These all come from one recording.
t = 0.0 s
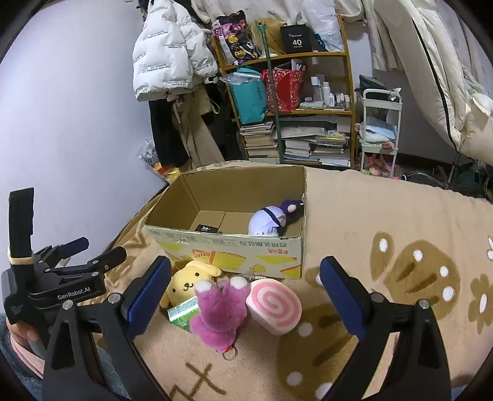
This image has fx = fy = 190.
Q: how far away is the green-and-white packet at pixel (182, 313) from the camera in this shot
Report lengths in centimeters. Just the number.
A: 21.9
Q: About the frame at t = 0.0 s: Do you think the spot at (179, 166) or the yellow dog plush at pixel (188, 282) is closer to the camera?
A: yellow dog plush at pixel (188, 282)
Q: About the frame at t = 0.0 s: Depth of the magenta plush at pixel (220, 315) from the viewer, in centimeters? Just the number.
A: 18.8
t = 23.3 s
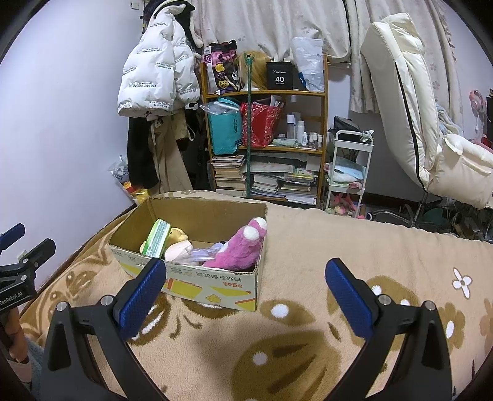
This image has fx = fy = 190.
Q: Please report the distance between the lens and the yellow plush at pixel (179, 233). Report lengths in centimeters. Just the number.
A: 36.7
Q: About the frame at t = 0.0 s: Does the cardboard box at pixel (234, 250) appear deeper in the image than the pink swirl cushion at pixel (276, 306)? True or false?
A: true
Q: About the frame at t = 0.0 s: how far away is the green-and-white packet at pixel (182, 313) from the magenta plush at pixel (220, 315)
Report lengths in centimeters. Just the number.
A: 7.0
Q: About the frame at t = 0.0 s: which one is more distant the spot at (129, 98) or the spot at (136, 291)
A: spot at (129, 98)
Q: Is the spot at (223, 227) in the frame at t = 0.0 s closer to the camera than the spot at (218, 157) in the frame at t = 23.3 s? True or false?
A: true
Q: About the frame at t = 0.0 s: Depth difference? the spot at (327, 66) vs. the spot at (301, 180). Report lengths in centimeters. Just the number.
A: 55.4
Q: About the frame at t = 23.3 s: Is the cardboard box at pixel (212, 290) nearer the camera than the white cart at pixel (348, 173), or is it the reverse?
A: cardboard box
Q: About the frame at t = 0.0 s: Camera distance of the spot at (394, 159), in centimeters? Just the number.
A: 71.3
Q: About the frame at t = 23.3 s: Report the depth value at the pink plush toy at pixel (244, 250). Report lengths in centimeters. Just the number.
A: 21.7
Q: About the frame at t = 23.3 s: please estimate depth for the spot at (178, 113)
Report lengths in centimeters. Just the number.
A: 102.6
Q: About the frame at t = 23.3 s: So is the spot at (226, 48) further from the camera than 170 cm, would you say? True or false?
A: false
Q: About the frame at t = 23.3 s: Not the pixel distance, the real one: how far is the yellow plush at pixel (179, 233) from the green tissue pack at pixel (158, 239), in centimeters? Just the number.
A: 10.0
